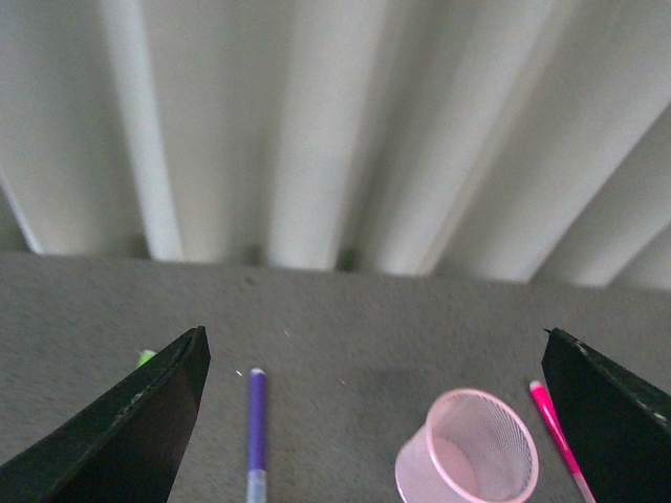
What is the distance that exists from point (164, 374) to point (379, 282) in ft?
1.491

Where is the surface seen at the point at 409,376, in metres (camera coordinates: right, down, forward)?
(0.079, 0.126, 0.443)

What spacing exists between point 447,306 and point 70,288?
16.90 inches

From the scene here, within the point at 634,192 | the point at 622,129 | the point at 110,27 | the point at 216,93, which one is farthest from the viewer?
the point at 634,192

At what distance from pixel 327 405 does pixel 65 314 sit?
28.0 centimetres

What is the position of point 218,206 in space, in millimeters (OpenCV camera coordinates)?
(-132, -57, 472)

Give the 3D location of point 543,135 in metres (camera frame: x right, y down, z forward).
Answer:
(0.225, -0.132, 0.449)

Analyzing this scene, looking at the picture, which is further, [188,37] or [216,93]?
[216,93]

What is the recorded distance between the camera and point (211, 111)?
0.382 meters

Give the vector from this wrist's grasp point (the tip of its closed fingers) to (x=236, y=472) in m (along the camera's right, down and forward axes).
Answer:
(-0.092, 0.160, 0.249)

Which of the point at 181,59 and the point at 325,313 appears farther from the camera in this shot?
the point at 325,313

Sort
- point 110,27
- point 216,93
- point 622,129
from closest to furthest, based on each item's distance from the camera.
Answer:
point 110,27 → point 216,93 → point 622,129

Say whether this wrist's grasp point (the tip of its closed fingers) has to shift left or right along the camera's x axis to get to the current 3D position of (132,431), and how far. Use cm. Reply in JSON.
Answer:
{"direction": "left", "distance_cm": 4.2}

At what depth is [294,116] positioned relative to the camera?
1.263 feet

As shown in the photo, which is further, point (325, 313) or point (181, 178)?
point (325, 313)

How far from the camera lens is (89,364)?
15.42 inches

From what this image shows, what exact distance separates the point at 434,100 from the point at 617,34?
16.3 centimetres

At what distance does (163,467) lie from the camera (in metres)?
0.080

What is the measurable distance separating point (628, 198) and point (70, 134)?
25.07 inches

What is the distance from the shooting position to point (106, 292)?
0.447 meters

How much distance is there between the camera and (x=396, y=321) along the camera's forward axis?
1.606ft

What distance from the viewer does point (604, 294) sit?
1.933ft

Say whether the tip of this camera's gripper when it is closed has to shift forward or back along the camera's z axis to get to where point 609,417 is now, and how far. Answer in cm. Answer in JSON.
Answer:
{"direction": "back", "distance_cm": 2.2}

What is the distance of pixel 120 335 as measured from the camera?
16.38 inches

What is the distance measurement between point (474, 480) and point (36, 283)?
1.553 ft

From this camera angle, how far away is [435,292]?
0.531m

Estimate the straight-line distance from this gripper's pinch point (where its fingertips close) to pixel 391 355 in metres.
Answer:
0.368
